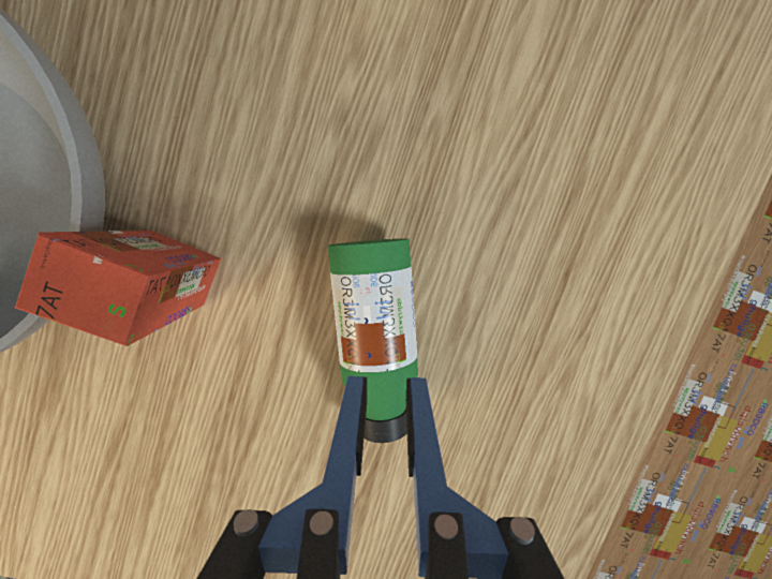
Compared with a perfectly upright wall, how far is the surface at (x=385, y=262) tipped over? ~73°
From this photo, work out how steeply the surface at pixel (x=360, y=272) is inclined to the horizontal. ~17°
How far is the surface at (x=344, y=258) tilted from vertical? ~51°
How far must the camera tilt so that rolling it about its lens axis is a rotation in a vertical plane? ~79°
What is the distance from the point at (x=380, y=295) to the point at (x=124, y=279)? ~10.7 cm
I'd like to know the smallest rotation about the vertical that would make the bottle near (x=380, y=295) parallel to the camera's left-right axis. ~85°
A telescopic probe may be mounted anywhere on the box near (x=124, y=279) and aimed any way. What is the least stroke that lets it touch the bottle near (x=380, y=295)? ~6.4 cm
